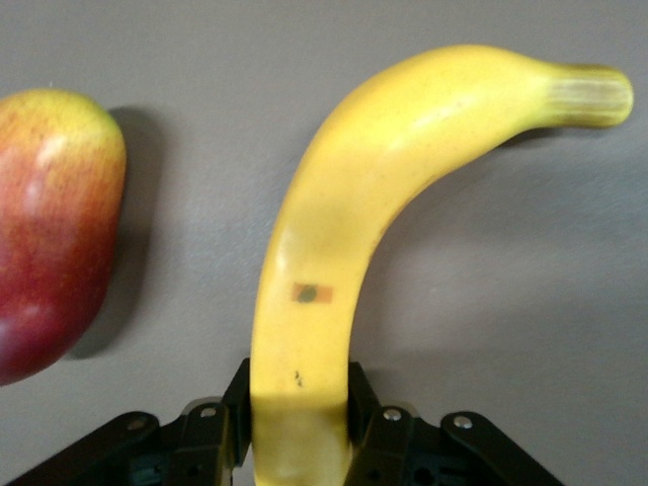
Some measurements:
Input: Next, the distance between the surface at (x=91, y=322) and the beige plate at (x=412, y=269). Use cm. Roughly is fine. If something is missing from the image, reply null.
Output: null
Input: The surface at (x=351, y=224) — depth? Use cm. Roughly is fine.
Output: 11 cm
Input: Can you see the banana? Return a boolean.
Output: true
